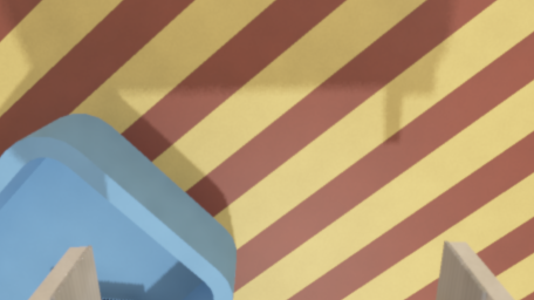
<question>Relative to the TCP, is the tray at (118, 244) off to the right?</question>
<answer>No.</answer>
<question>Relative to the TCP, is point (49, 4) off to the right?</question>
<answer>No.</answer>
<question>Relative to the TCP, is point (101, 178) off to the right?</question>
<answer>No.</answer>
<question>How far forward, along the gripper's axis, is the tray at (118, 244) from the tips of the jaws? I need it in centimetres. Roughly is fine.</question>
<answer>Approximately 6 cm.</answer>
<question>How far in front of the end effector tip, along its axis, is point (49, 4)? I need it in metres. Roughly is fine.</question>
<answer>Approximately 0.06 m.</answer>
